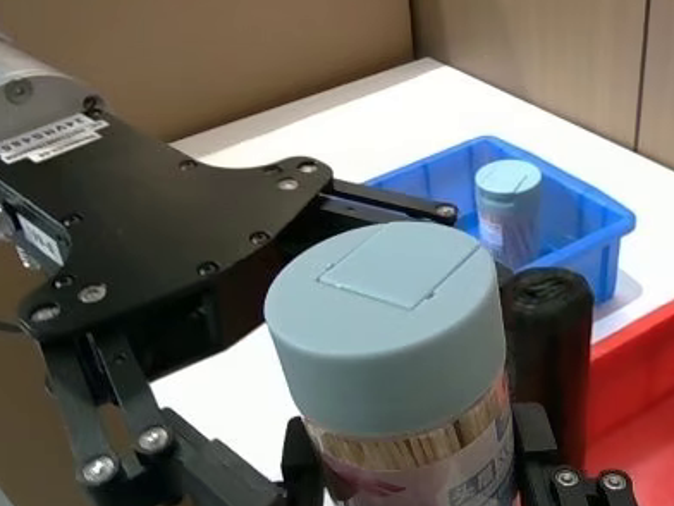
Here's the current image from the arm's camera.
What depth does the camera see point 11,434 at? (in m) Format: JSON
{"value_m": 0.891}
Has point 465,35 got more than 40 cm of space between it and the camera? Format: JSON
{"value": true}
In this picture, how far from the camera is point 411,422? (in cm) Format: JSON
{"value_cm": 12.2}
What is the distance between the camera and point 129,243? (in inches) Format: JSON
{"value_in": 6.7}
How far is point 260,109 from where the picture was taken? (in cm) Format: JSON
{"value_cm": 87.6}
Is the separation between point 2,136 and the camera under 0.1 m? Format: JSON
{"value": false}
